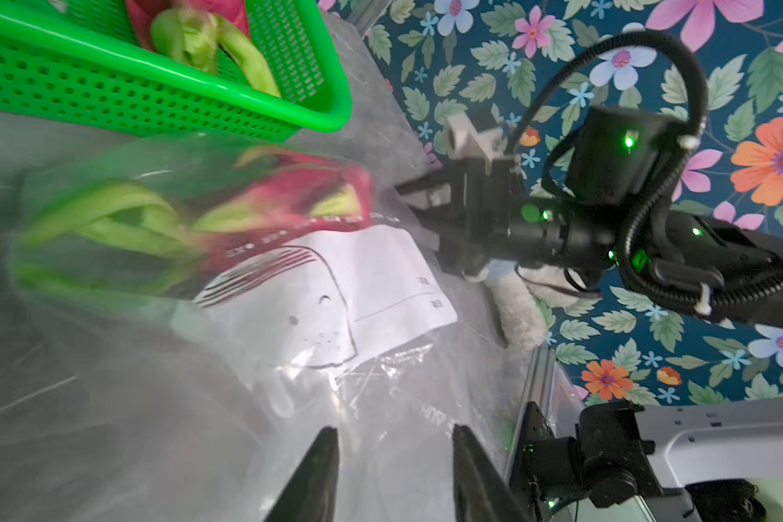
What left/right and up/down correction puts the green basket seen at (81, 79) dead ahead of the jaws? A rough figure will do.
left: 18 cm / up: 9 cm
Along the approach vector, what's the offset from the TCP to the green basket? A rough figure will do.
14 cm
